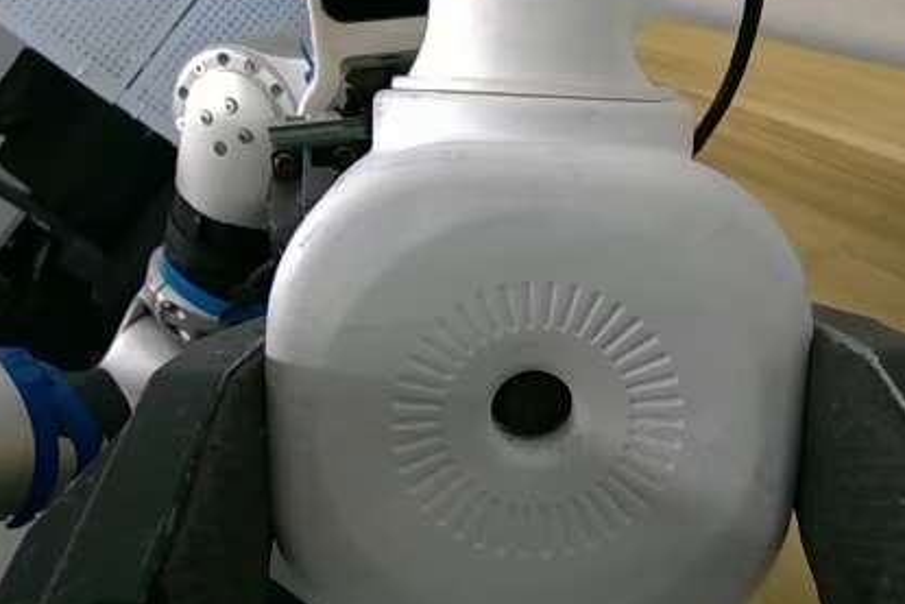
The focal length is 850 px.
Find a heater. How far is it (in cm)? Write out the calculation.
Position in the image: (539, 378)
Opposite edges: (269, 317), (810, 317)
Apparent size = 810 - 269 = 541 px
Real size ≈ 5.7 cm
Depth = focal length · real size / apparent size = 850 · 5.7 / 541 = 9.0 cm
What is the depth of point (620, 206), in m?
0.085
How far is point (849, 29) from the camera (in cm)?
50.4
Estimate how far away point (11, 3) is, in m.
1.387
